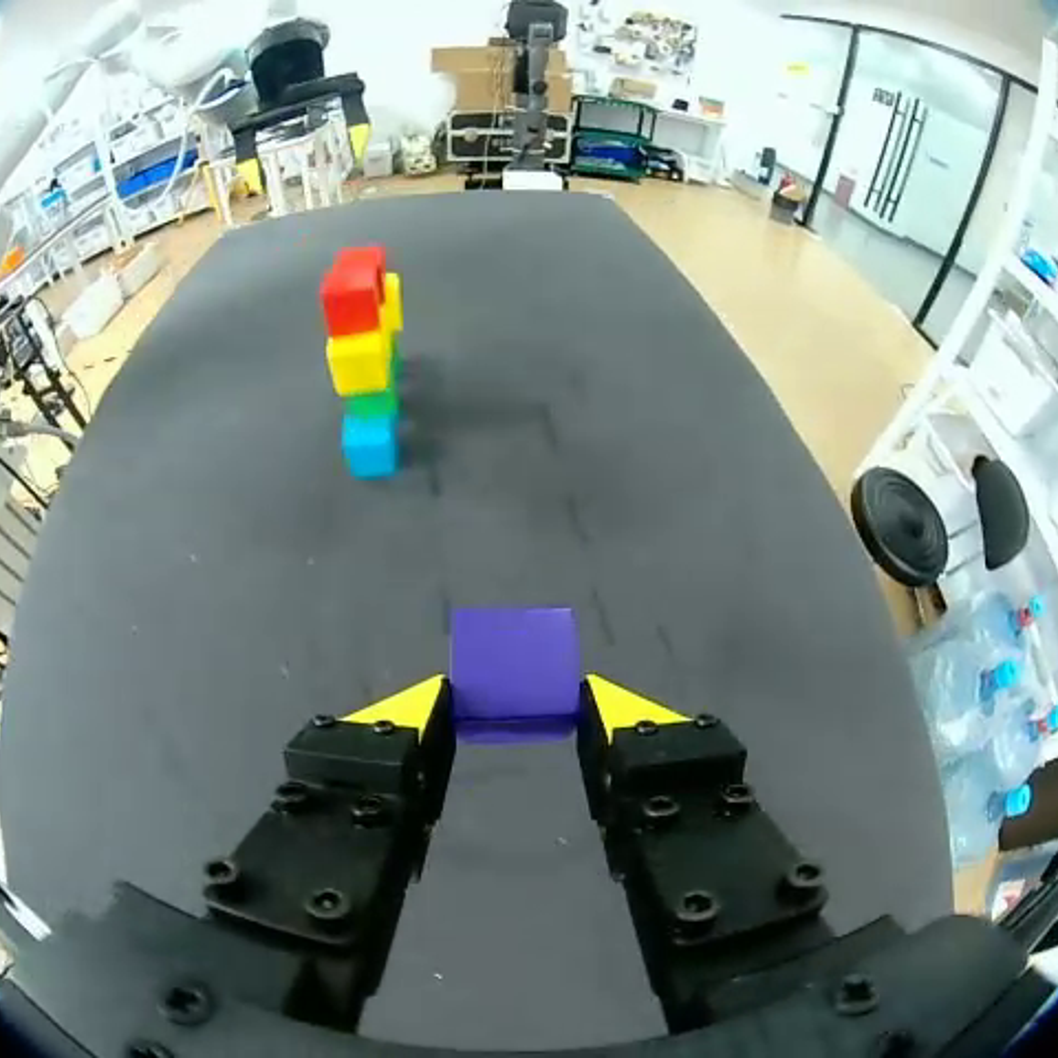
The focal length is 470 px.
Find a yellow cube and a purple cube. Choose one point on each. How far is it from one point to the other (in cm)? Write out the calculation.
Yellow cube: at (358, 358), depth ≈ 23.3 cm
Purple cube: at (514, 660), depth ≈ 10.0 cm
Difference in the image plane ≈ 15.0 cm
Depth difference = 23.3 − 10.0 = 13.3 cm
Straight-line distance = √(difference in the image plane² + depth difference²) = √(15.0² + 13.3²) = 20.0 cm
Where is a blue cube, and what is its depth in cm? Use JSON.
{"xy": [369, 439], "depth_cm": 27.1}
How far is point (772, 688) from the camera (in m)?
0.228
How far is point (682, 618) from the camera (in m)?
0.251
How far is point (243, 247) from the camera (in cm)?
51.5
